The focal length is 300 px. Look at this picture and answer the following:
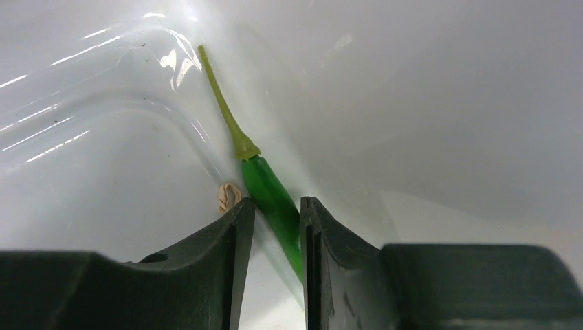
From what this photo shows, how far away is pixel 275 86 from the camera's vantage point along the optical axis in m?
0.142

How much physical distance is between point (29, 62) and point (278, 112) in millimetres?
93

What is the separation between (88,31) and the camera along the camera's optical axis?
103 millimetres

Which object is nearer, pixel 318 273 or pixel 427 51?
pixel 318 273

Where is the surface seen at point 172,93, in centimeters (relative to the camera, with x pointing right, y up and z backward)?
(-4.9, 3.0, -12.2)

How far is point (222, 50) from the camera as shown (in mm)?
126

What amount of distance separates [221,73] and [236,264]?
0.079m

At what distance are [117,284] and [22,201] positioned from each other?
0.324ft

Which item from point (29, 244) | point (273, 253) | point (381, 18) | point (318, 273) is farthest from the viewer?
point (273, 253)

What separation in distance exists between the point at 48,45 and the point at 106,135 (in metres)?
0.034

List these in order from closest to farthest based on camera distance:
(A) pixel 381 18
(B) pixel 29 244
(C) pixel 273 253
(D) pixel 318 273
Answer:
1. (D) pixel 318 273
2. (B) pixel 29 244
3. (A) pixel 381 18
4. (C) pixel 273 253

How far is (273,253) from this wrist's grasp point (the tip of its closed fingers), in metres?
0.030

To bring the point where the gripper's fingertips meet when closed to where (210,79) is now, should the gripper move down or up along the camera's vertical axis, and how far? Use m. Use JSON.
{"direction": "up", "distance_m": 0.055}

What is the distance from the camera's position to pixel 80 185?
11.3 cm

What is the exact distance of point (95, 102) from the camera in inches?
4.33

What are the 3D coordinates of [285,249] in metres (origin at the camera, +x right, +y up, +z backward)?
(-0.003, -0.040, -0.148)

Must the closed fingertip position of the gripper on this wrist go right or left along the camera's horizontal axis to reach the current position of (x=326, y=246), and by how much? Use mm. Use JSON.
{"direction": "right", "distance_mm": 18}

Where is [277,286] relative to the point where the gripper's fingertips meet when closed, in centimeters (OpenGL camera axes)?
(0.0, -4.9, -1.7)

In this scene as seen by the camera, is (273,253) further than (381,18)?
Yes

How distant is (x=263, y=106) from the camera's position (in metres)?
0.141

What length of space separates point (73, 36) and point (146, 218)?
0.073m

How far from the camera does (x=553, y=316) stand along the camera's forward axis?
30 mm

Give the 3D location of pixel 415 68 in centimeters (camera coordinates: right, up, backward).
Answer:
(5.9, 4.8, -14.2)

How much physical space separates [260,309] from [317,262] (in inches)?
3.66

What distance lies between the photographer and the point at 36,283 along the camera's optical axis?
3.1cm

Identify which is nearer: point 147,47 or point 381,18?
point 147,47

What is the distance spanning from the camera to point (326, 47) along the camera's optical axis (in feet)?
0.458
